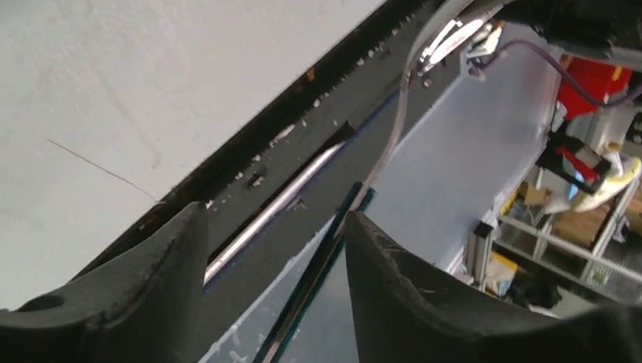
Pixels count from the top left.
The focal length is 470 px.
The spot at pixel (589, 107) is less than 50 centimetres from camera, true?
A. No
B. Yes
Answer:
A
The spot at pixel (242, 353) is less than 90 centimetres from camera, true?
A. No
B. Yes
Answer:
B
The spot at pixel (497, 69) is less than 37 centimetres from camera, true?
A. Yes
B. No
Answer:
B
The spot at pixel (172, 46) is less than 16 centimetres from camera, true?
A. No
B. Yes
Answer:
A
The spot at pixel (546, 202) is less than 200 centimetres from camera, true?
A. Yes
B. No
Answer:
B
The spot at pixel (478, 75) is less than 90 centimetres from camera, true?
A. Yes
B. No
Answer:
A
